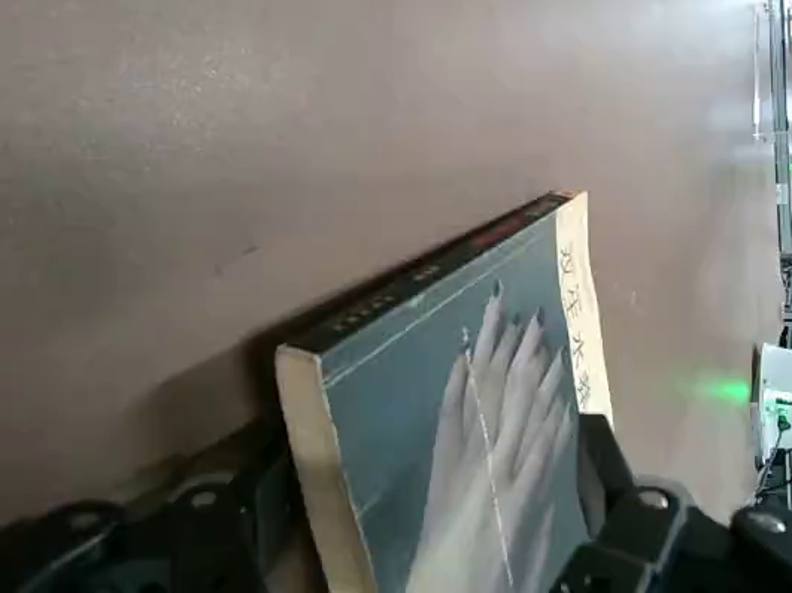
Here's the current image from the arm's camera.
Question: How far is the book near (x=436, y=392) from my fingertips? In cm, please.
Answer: 1.3 centimetres.

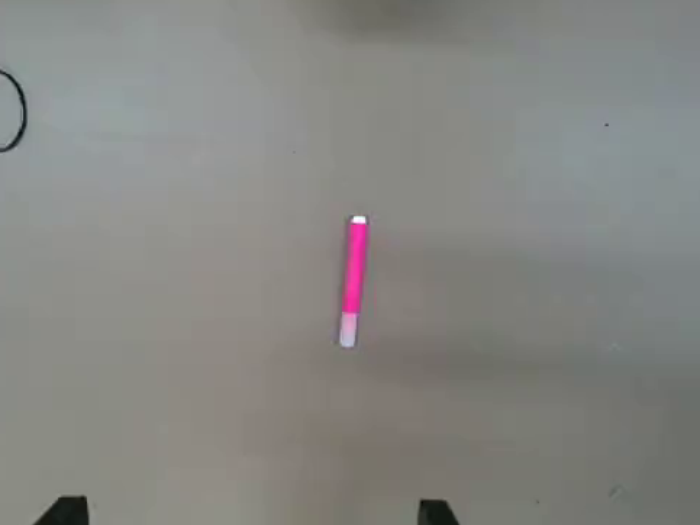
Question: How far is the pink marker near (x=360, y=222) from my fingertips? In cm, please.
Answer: 43.1 centimetres.

